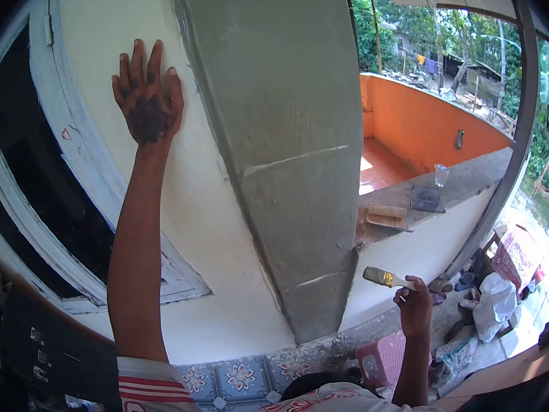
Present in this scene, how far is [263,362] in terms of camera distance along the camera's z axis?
4.109 ft

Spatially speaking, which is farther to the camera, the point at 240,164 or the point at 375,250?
the point at 375,250

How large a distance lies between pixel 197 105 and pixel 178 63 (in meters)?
0.08

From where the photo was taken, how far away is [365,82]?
111.02 inches

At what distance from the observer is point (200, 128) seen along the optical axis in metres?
0.32

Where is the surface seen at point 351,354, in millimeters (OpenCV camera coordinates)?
(548, 1062, 1161)

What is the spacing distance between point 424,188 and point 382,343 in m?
0.80

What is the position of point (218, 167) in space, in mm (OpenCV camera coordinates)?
(-104, -72, 378)

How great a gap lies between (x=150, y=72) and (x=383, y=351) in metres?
1.32

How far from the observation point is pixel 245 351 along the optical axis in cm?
120.4

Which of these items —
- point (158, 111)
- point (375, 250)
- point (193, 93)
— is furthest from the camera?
point (375, 250)

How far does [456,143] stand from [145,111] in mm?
2694

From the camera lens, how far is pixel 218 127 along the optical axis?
326 millimetres

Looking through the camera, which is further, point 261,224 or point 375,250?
point 375,250

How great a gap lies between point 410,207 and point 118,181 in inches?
34.71

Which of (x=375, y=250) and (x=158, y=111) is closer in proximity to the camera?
(x=158, y=111)

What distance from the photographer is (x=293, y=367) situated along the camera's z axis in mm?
1183

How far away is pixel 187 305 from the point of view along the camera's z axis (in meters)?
0.67

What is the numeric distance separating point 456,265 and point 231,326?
163.8cm

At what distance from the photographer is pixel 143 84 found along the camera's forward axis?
0.22m

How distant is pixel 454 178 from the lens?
0.73m

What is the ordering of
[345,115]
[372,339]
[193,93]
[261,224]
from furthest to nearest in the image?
[372,339], [261,224], [345,115], [193,93]

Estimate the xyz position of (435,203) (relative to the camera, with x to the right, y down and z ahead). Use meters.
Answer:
(0.625, -0.015, 0.650)
